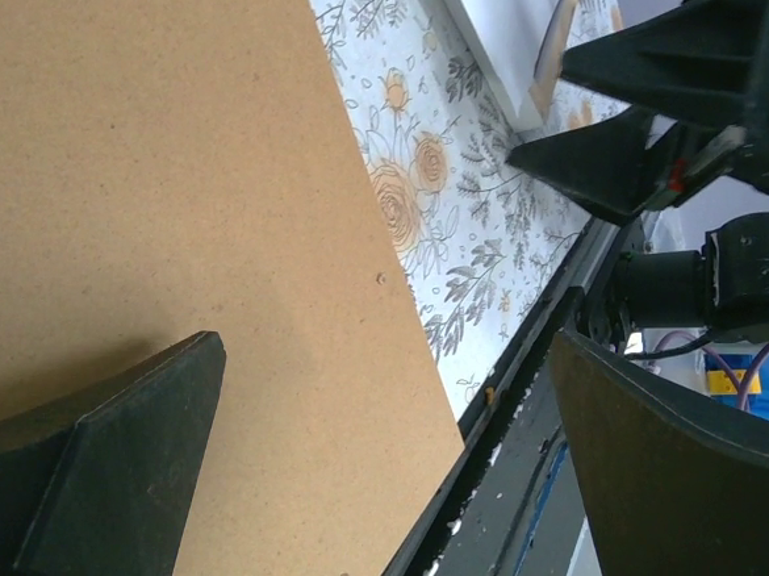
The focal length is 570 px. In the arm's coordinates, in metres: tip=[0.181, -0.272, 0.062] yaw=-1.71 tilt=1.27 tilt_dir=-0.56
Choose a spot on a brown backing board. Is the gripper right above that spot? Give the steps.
Brown backing board: pixel (105, 197)
Going straight down, the gripper lands at: (259, 343)
Offset right in the picture ≈ -0.053 m
Offset up in the picture ≈ 0.034 m
Picture right, in the arm's axes = (cos(yaw), sin(yaw)) = (cos(-1.71), sin(-1.71)) = (-0.139, -0.990)
Picture up, in the arm's axes = (-sin(yaw), cos(yaw)) = (0.990, -0.139)
Move = offset right × picture right + offset up × picture up = -0.053 × (-0.139, -0.990) + 0.034 × (0.990, -0.139) = (0.041, 0.048) m
Target = tip + move = (0.181, -0.272) + (0.041, 0.048) = (0.222, -0.224) m
Distance to move = √(0.041² + 0.048²) = 0.063 m
Lined up (within 0.02 m)? 0.063 ≥ 0.02, so no
